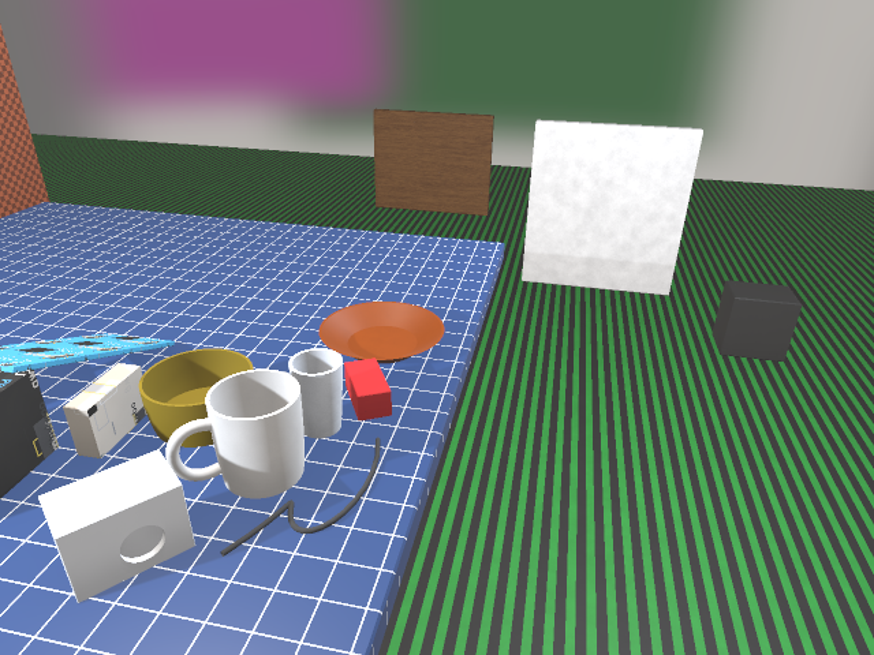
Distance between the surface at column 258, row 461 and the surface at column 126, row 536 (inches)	4.2 inches
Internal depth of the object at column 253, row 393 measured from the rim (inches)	3.0 inches
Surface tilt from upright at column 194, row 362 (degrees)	2°
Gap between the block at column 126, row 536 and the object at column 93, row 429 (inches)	4.0 inches
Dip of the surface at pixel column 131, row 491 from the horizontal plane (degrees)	0°
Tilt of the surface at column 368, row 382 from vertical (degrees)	90°
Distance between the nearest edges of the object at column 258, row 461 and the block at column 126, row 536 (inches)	0.2 inches
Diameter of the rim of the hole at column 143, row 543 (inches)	1.2 inches
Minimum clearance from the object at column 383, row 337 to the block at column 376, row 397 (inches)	0.3 inches
